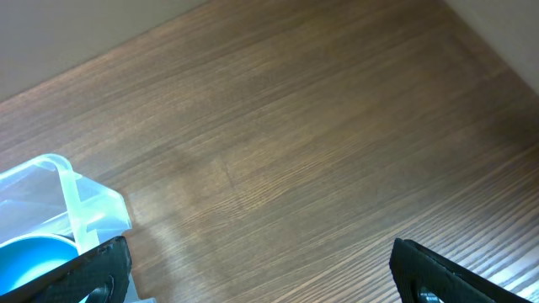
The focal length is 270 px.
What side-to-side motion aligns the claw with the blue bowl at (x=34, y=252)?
30.5 centimeters left, roughly.

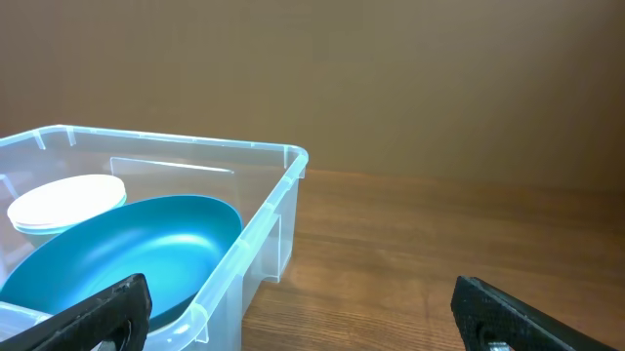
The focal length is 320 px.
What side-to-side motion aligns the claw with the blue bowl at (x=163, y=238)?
17.5 centimeters left, roughly.

